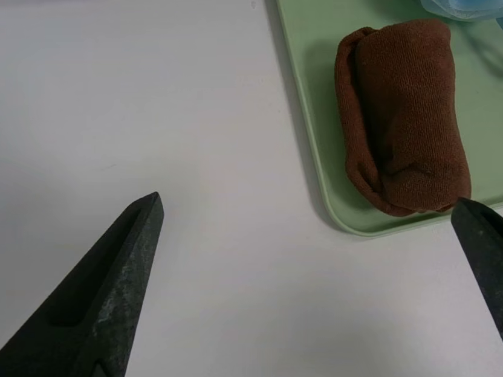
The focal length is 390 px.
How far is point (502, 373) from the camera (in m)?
0.31
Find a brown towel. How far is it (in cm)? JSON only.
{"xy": [407, 164], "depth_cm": 25.3}
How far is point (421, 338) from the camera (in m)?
0.30
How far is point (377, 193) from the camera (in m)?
0.27
